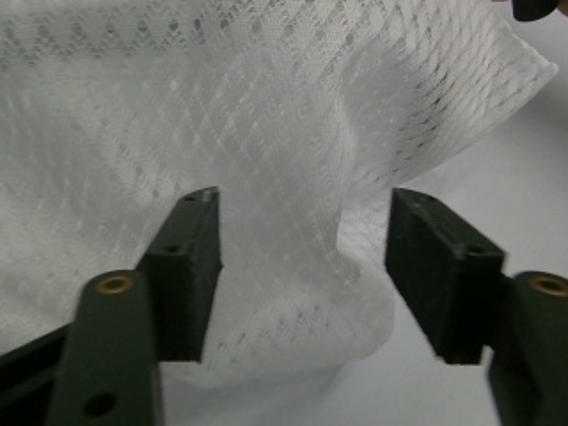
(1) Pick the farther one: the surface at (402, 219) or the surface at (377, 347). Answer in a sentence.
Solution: Between the surface at (402, 219) and the surface at (377, 347), the greater distance from the camera belongs to the surface at (377, 347).
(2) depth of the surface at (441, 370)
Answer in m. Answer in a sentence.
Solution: From the viewpoint of this photo, the surface at (441, 370) is 0.183 m away.
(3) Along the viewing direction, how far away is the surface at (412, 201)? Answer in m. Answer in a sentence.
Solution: Looking through the camera, the surface at (412, 201) is about 0.102 m away.
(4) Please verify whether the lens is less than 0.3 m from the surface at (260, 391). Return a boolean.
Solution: True
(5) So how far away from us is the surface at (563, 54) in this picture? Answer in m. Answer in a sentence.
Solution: The surface at (563, 54) appears at a camera distance of 0.329 m.
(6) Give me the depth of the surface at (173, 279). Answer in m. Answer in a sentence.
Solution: The surface at (173, 279) has a depth from the camera of 0.073 m.
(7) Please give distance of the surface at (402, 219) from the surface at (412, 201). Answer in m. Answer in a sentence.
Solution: A string stretched from the surface at (402, 219) to the surface at (412, 201) would measure 0.005 m.
